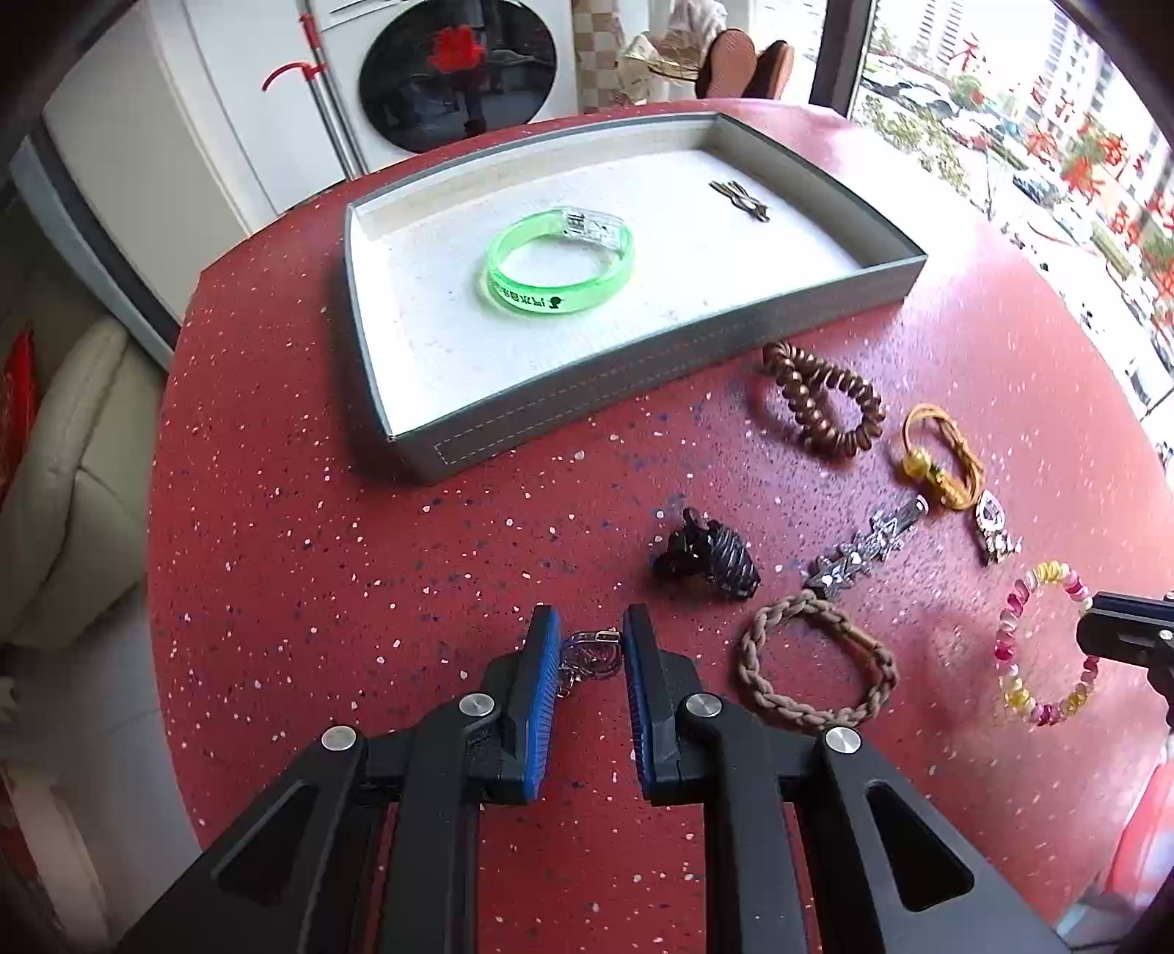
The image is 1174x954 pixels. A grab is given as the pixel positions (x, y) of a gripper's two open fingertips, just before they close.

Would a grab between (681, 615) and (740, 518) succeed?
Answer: Yes

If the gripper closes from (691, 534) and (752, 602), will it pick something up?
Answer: No

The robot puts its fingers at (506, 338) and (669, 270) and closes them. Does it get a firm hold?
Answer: No

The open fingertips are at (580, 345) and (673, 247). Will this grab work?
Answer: No

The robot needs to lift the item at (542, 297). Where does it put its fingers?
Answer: [[474, 278], [650, 255]]

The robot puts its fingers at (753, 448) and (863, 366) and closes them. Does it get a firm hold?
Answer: Yes

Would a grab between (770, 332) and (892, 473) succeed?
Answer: No

